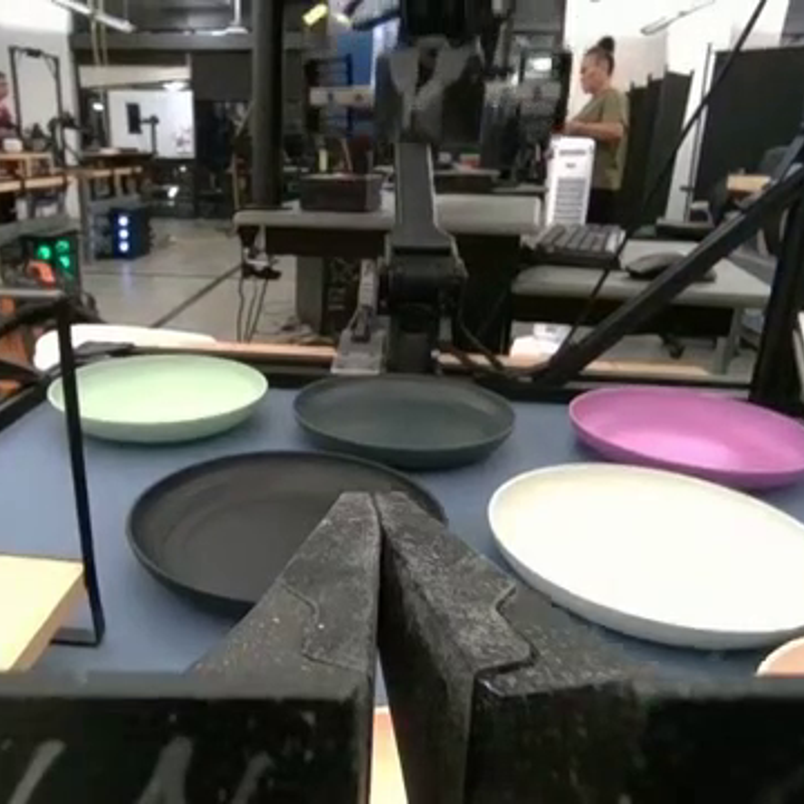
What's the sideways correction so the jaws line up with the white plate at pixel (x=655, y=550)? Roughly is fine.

right by 207 mm

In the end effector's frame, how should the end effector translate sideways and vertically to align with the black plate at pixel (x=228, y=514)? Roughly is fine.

left by 64 mm, down by 177 mm

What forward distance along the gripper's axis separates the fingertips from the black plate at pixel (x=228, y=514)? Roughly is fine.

~336 mm

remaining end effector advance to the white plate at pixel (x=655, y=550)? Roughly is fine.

~299 mm

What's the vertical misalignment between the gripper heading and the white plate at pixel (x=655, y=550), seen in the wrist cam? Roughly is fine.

down by 182 mm

